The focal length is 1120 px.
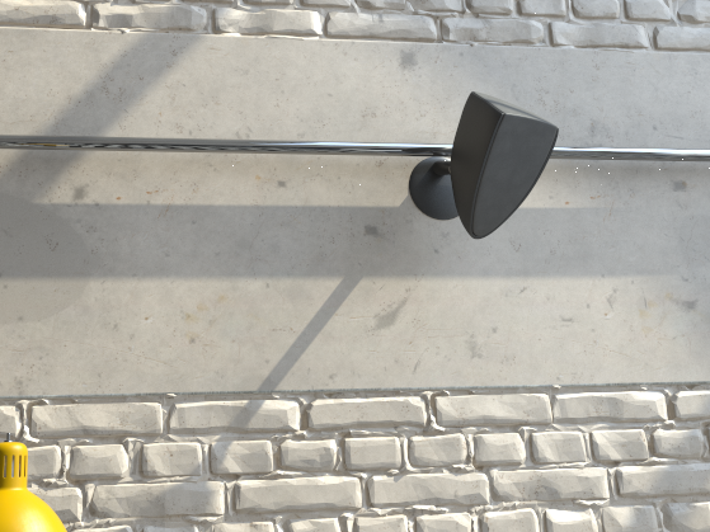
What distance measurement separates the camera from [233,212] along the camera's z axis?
2366mm

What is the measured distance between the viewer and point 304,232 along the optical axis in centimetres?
240

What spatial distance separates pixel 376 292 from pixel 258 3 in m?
0.70

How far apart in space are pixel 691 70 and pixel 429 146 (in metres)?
0.73

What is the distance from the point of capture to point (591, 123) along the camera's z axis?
2633 mm

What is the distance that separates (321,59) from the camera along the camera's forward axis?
8.18 feet

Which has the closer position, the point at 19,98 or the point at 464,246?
the point at 19,98

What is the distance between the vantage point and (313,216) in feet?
7.91

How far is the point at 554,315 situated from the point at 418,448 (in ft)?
1.39

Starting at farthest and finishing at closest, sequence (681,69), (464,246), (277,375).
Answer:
(681,69) > (464,246) > (277,375)

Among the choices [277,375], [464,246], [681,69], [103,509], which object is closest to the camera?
[103,509]

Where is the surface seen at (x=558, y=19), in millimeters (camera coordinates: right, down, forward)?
(487, -588, 2682)

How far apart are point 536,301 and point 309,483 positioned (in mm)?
633

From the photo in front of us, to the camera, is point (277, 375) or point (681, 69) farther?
point (681, 69)

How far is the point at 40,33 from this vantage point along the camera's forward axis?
2.34 m

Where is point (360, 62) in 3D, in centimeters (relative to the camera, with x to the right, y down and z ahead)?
(1, -46, 252)

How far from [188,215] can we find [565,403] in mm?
889

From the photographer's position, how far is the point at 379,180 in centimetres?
247

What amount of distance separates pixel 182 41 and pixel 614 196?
104 centimetres

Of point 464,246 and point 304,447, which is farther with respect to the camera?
point 464,246

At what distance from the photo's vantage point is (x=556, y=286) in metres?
2.52

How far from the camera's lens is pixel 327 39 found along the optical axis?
251cm

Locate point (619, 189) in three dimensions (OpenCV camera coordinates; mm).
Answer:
(599, -177, 2614)
